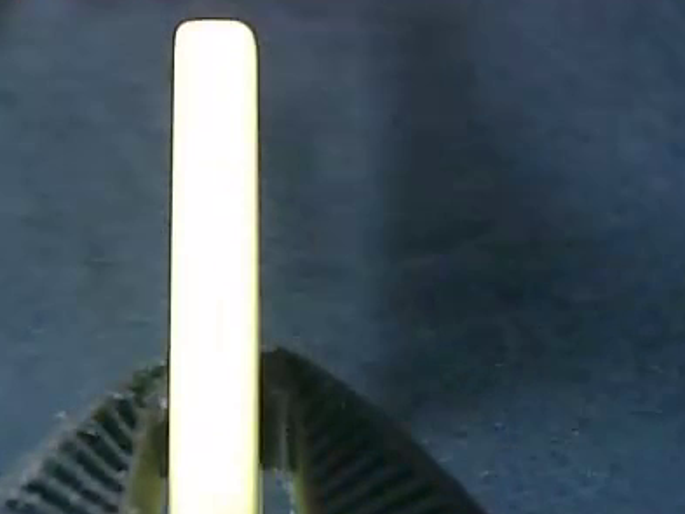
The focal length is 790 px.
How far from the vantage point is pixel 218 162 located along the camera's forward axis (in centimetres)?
10.5

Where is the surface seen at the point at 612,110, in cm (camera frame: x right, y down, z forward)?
(4.1, -2.2, 12.8)

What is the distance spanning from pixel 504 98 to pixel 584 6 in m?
0.02

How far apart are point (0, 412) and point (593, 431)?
0.426 feet

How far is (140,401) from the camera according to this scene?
0.11 metres

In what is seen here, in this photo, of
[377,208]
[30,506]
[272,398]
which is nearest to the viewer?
[30,506]

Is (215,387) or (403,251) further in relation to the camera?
(403,251)

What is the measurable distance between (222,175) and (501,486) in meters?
0.10

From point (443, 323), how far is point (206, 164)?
0.07 meters

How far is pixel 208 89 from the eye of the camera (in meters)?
0.10

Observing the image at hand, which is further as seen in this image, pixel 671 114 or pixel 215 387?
pixel 671 114

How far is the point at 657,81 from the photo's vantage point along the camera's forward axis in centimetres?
12.4

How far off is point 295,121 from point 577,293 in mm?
59

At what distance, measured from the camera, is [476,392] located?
16.0 centimetres

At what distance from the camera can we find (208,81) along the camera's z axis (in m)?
0.10

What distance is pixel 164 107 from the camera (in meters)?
0.13

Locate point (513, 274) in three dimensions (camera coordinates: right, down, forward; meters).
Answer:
(0.030, 0.003, 0.145)

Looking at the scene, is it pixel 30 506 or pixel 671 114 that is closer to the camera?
pixel 30 506

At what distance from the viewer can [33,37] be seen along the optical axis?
12.8 cm

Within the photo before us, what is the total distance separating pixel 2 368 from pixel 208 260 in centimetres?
9.1

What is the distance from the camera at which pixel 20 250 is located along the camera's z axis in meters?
0.15

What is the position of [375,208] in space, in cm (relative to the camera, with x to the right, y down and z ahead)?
(0.6, -0.9, 14.0)

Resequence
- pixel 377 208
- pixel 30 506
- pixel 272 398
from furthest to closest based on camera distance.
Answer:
pixel 377 208 > pixel 272 398 > pixel 30 506
